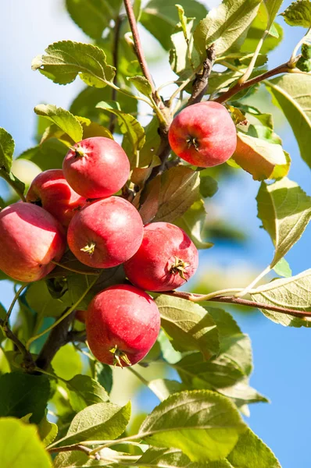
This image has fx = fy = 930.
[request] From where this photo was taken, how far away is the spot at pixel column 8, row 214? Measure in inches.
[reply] 22.7 in
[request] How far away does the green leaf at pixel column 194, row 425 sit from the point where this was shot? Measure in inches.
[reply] 20.8 in
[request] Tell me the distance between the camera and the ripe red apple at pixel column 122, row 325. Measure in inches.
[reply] 22.3 in
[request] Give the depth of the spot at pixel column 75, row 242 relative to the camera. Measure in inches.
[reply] 22.3 in
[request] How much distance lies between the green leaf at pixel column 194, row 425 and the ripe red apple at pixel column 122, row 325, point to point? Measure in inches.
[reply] 3.0 in
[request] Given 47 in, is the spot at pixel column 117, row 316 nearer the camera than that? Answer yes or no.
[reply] yes
